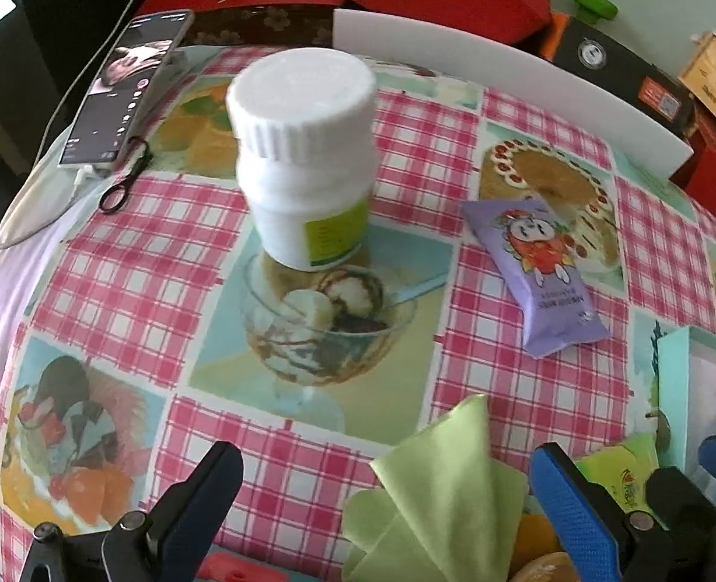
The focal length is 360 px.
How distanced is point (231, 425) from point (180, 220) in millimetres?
126

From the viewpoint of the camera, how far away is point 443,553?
11.5cm

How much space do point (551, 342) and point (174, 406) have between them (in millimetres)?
190

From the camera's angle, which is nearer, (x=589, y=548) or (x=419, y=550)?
(x=589, y=548)

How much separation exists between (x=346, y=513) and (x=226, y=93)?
301 millimetres

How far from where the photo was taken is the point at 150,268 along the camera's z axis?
0.182 metres

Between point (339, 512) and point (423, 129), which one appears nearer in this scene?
point (339, 512)

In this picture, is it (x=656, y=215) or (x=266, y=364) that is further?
(x=656, y=215)

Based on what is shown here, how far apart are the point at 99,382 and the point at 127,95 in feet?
0.727

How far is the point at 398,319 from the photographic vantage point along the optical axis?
178 millimetres

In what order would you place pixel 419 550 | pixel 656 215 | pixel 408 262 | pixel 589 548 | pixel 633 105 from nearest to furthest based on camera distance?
pixel 589 548 → pixel 419 550 → pixel 408 262 → pixel 656 215 → pixel 633 105

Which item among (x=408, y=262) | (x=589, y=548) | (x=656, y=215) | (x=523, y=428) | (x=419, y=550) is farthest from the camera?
(x=656, y=215)

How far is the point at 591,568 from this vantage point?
2.03 inches

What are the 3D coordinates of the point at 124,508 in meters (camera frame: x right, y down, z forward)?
(-0.122, 0.102, 0.128)

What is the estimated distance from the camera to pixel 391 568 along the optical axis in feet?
0.380

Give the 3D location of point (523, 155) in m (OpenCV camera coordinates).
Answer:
(0.117, -0.104, 0.231)

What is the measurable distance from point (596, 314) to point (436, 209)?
0.113 meters

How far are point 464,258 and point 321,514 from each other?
0.495 feet

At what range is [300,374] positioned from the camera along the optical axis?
0.163 m

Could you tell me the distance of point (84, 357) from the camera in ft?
0.513

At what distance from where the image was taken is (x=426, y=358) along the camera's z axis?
16.9 cm

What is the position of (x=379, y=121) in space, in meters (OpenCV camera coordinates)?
(0.013, -0.121, 0.235)

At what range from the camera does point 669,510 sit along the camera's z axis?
71mm
